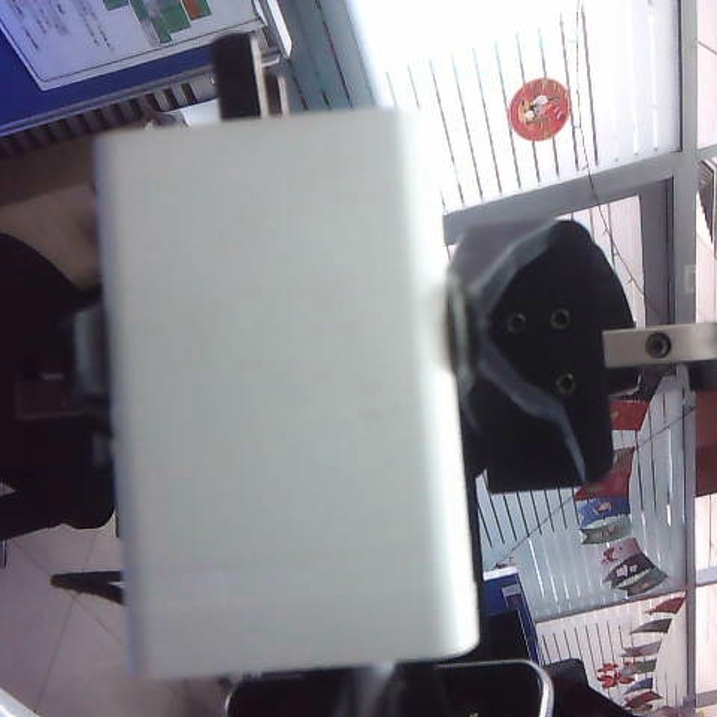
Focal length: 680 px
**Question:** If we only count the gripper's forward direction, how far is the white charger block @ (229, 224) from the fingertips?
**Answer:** About 0.009 meters

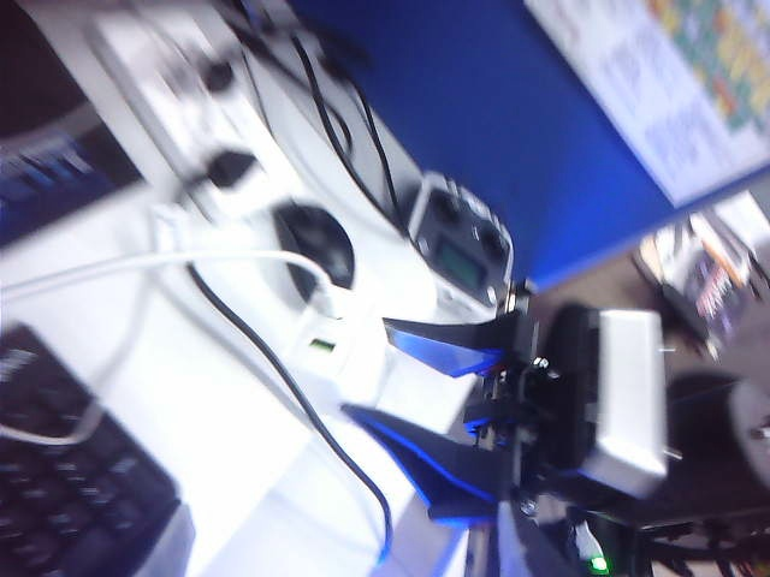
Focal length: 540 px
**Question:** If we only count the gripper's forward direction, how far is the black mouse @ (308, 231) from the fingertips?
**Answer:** About 0.378 meters

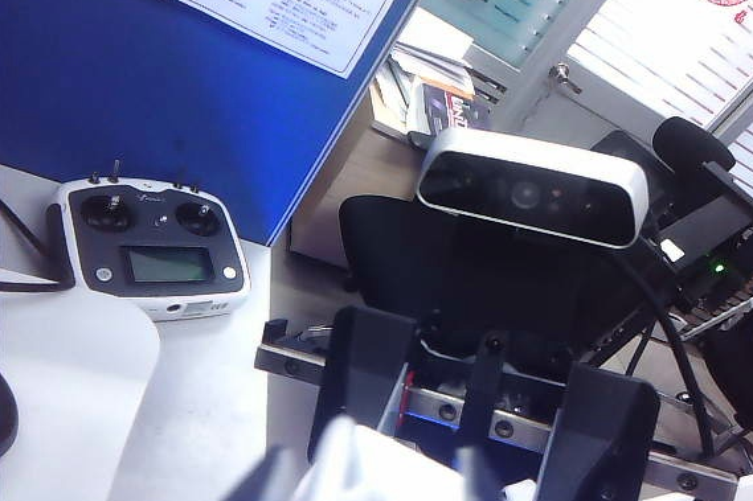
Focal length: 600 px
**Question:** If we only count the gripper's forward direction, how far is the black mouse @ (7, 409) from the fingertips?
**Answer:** About 0.198 meters

